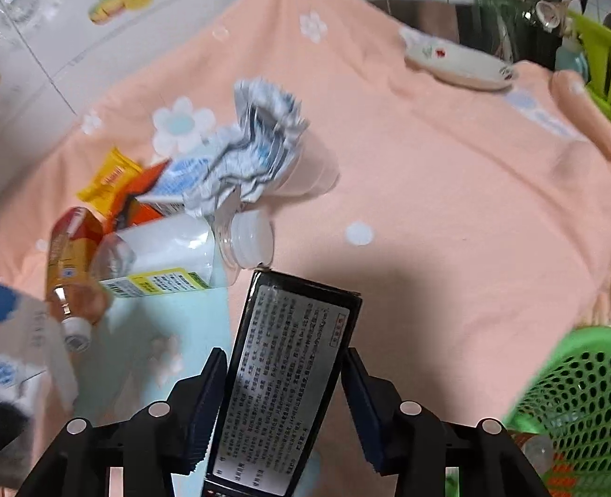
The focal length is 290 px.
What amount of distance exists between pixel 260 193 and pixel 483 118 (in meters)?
0.272

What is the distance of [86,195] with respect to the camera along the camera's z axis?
303 mm

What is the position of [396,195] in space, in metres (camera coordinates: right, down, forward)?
(0.073, -0.044, 0.222)

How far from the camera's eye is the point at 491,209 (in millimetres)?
189

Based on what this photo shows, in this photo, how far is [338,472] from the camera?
11.8cm

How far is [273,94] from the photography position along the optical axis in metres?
0.151

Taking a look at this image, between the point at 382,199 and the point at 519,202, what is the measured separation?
117mm

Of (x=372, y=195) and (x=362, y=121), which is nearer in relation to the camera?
(x=372, y=195)

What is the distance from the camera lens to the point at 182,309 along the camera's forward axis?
0.682ft

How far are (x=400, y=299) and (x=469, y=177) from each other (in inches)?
5.10

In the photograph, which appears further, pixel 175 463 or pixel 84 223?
pixel 84 223

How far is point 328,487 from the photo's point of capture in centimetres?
11.4

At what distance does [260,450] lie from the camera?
97mm

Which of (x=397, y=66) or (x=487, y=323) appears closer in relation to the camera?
(x=487, y=323)

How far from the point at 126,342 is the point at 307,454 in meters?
0.188

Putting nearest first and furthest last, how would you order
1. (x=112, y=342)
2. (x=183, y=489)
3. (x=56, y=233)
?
(x=183, y=489) < (x=112, y=342) < (x=56, y=233)

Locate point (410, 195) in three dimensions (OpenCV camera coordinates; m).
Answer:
(0.084, -0.043, 0.217)

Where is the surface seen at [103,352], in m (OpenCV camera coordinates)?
(-0.183, 0.089, 0.201)

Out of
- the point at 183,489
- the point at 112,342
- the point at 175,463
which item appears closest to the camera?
the point at 175,463

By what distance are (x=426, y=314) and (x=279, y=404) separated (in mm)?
105

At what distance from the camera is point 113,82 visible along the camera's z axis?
312 millimetres

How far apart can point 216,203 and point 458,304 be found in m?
0.169

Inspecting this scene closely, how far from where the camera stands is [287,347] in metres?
0.102
